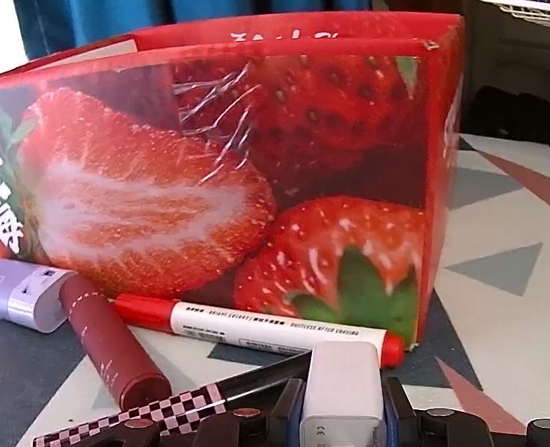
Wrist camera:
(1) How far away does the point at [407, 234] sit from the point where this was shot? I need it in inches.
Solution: Approximately 7.1 inches
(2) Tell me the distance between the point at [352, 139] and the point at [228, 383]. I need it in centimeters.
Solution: Approximately 10.0 centimeters
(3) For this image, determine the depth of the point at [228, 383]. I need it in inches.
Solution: Approximately 7.0 inches
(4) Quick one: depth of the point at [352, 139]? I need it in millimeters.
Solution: Approximately 171 millimeters
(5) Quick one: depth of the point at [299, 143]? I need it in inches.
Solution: Approximately 7.1 inches
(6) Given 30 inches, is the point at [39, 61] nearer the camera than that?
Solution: Yes
